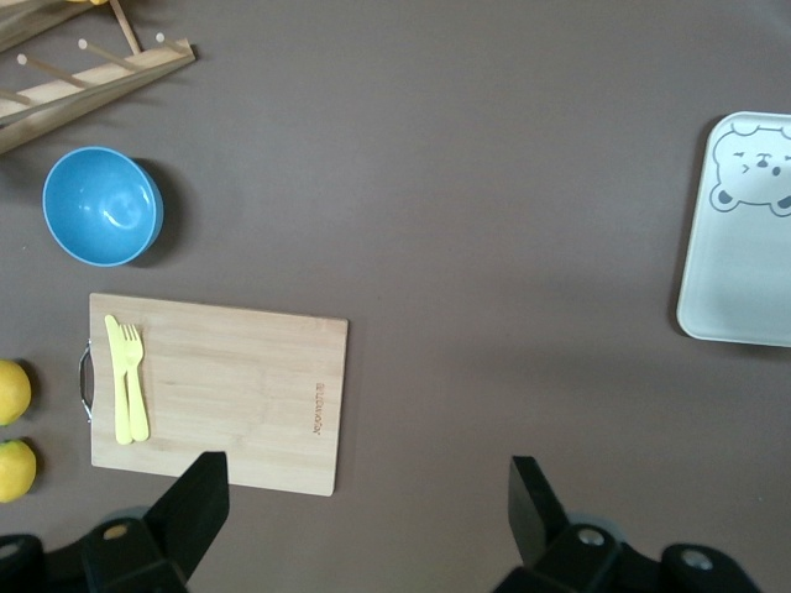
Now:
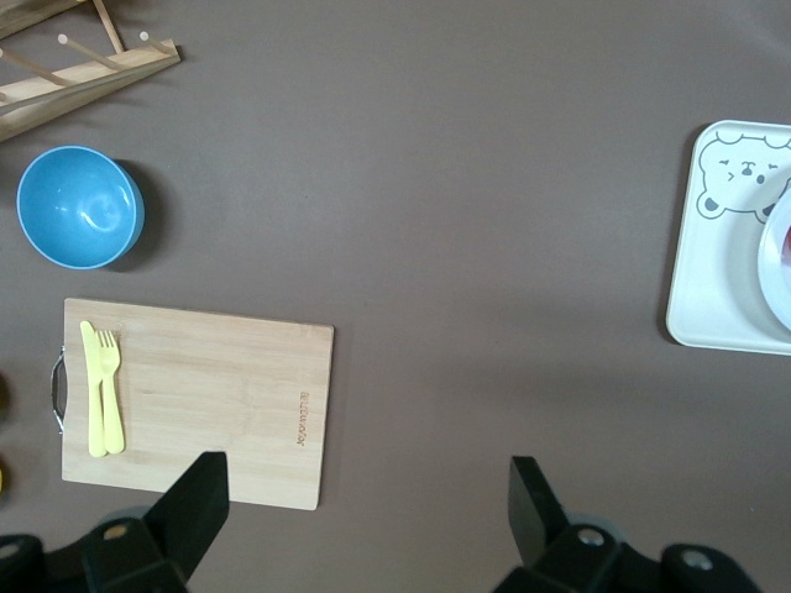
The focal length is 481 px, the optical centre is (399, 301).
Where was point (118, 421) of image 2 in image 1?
[142, 411]
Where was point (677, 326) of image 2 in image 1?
[687, 319]
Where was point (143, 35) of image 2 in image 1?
[160, 36]
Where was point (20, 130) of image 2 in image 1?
[42, 131]
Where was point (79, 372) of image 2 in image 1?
[105, 364]
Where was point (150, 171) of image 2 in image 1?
[167, 169]
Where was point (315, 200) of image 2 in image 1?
[329, 196]
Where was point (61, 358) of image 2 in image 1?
[87, 351]
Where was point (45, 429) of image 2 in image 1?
[74, 417]
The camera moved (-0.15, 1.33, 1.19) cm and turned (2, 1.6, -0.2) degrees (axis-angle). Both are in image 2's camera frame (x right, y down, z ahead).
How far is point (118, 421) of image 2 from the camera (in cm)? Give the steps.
Match in image 1: (142, 411)
Lens distortion: small
Corrected for the turn = (142, 411) rotated by (-2, -1.6, 0.2) degrees = (122, 430)
Parallax in y = 430 - 421 = 9 px, too small to triangulate
Depth ≈ 59.1 cm
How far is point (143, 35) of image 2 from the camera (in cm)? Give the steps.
Match in image 1: (160, 36)
Lens distortion: small
Corrected for the turn = (160, 36) rotated by (-2, -1.6, 0.2) degrees = (149, 53)
Parallax in y = 53 - 35 = 18 px
Pixels from centre = 53 - 301 = -248 px
Depth = (focal length * move down - pixels from centre * move ahead) / parallax = (481 * 1.33 - (-248) * 1.19) / 18 = (639.73 - (-295.12)) / 18 = 934.85 / 18 = 51.9 cm
